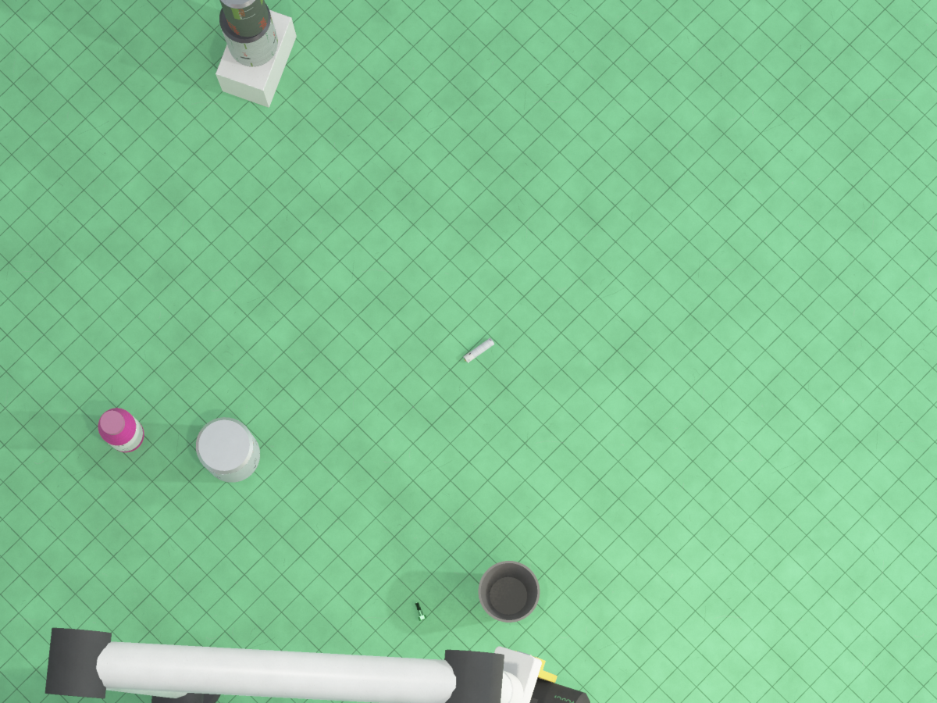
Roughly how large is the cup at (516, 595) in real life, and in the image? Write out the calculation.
Real size ≈ 7.8 cm
Edge pixels: (482, 578), (536, 605)
Size in pixels = √((536 - 482)² + (605 - 578)²) = 60 px
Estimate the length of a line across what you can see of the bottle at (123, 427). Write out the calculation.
Real size ≈ 4.7 cm
Edge pixels: (108, 443), (134, 417)
Size in pixels = √((134 - 108)² + (443 - 417)²) = 37 px
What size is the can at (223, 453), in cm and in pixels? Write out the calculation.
Real size ≈ 7.2 cm
Edge pixels: (208, 469), (247, 430)
Size in pixels = √((247 - 208)² + (469 - 430)²) = 55 px
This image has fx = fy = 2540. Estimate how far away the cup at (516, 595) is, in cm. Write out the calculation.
Distance from the camera = focal length × real size / size in pixels = 2540 × 7.8 / 60 = 330.2 cm
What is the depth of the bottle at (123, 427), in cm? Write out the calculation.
Distance from the camera = focal length × real size / size in pixels = 2540 × 4.7 / 37 = 322.6 cm
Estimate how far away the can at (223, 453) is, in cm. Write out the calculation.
Distance from the camera = focal length × real size / size in pixels = 2540 × 7.2 / 55 = 332.5 cm
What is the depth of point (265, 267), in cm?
340.9
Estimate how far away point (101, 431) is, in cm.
327.2
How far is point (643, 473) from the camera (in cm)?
336.3
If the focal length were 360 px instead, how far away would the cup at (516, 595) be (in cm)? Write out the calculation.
Distance from the camera = focal length × real size / size in pixels = 360 × 7.8 / 60 = 46.8 cm
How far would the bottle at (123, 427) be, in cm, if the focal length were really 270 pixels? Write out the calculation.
Distance from the camera = focal length × real size / size in pixels = 270 × 4.7 / 37 = 34.3 cm
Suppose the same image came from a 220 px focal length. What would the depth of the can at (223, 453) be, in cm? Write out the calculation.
Distance from the camera = focal length × real size / size in pixels = 220 × 7.2 / 55 = 28.8 cm
